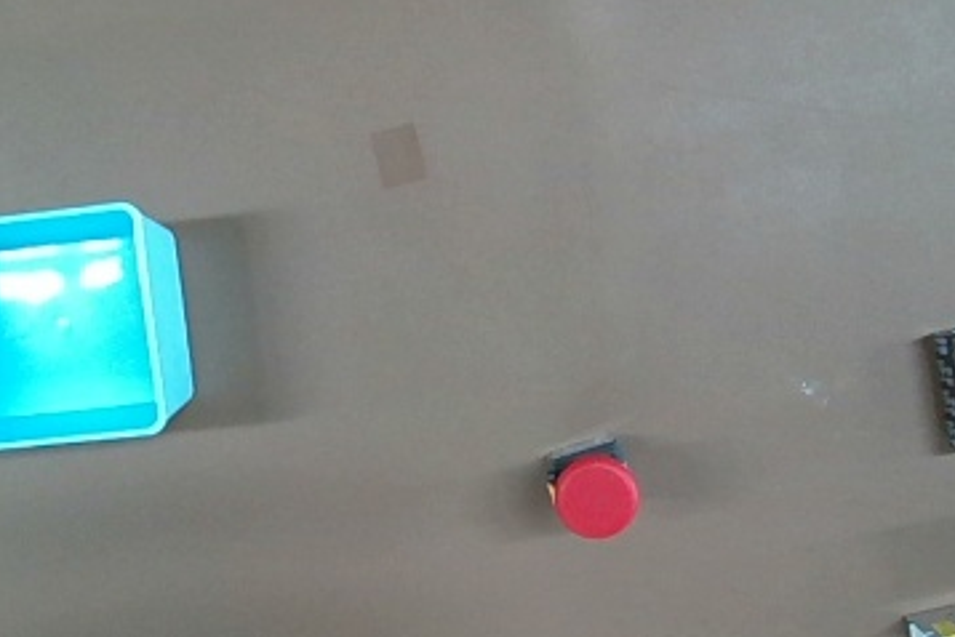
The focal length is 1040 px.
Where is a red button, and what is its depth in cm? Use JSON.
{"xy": [596, 494], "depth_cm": 47.7}
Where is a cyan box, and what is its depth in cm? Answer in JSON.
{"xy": [166, 323], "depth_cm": 50.8}
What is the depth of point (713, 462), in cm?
54.6
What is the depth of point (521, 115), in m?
0.533
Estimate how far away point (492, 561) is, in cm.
55.4
